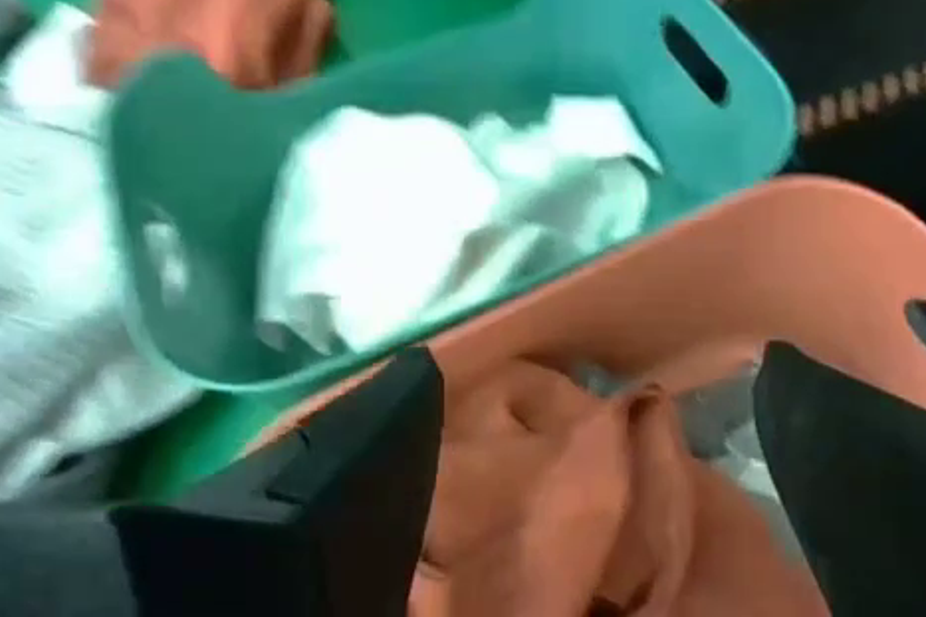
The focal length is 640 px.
- the orange towel at (572,479) above/below tool axis (wrist cam): down by 3 inches
